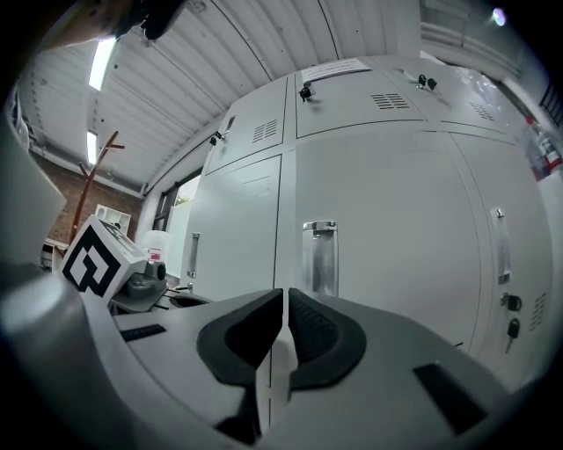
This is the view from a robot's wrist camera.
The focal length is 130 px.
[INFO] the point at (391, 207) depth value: 13.7 cm
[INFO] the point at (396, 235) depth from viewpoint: 12.8 cm
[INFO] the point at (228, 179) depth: 29.0 cm
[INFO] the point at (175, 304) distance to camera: 10.0 cm
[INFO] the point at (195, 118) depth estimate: 134.3 cm
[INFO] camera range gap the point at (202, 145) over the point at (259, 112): 127.6 cm
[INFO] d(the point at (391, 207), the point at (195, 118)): 231.5 cm
